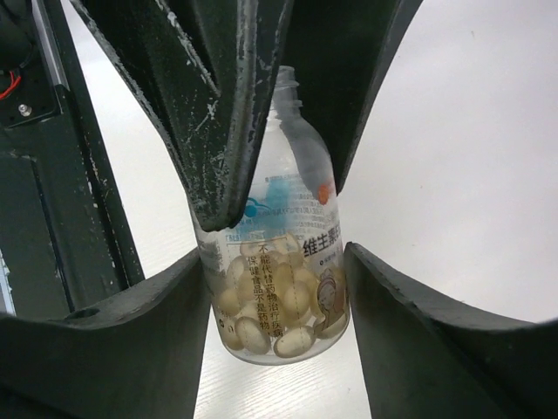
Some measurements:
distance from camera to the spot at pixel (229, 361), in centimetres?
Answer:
38 cm
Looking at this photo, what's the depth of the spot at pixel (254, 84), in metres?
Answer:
0.07 m
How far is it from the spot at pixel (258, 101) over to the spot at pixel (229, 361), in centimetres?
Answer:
37 cm
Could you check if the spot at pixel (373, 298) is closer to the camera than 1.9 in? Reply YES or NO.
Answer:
NO
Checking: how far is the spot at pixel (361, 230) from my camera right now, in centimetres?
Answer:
42 cm
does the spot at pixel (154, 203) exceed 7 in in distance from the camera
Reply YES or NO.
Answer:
YES
